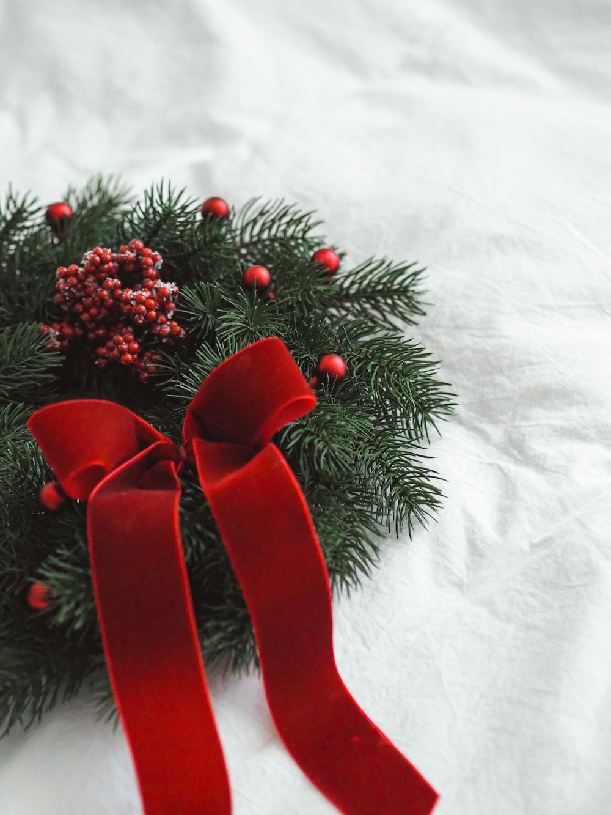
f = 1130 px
gripper aperture needed for the pine branch at (380, 293)? (Unit: millimeters)
Something like 37mm.
gripper aperture needed for the bow loop at (90, 440)? (Unit: millimeters)
Something like 43mm.
gripper aperture needed for the red berry cluster at (117, 306)? (Unit: millimeters)
Something like 67mm.
What is the distance between the camera and the red berry cluster at (117, 306)? (Unit: millimeters)
Roughly 571mm from the viewpoint.
